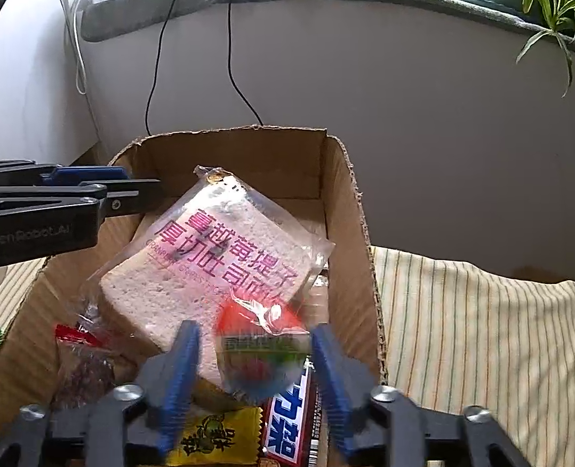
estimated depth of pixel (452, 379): 16.8 cm
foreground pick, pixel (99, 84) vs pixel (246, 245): pixel (246, 245)
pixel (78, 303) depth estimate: 17.3 cm
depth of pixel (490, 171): 45.7 cm
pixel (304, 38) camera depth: 41.3 cm
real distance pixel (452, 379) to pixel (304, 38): 44.5 cm
